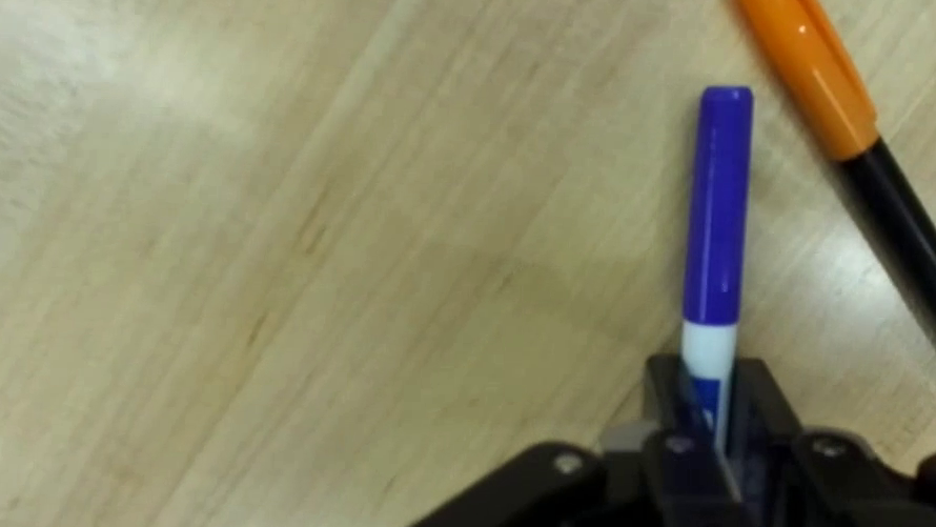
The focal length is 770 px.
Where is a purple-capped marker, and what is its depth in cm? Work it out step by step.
Position in the image: (717, 210)
Edge pixels: (684, 264), (742, 268)
Apparent span = sqrt((742 - 684)**2 + (268 - 264)**2) = 58 px
Actual span ~ 1.1 cm
Depth = focal length * actual span / apparent span = 770 * 1.1 / 58 = 14.6 cm
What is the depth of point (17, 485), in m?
0.16
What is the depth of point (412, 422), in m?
0.16
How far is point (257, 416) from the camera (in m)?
0.16
